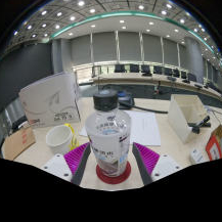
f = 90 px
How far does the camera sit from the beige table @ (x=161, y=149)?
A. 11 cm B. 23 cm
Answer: B. 23 cm
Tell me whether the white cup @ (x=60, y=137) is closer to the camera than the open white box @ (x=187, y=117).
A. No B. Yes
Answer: B. Yes
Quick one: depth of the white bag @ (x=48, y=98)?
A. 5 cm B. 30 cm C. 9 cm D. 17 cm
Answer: B. 30 cm
